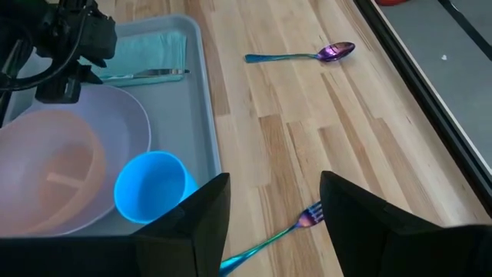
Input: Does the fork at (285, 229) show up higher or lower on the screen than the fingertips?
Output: lower
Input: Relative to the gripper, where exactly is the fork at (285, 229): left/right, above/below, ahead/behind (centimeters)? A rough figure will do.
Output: right 4 centimetres; down 18 centimetres; forward 19 centimetres
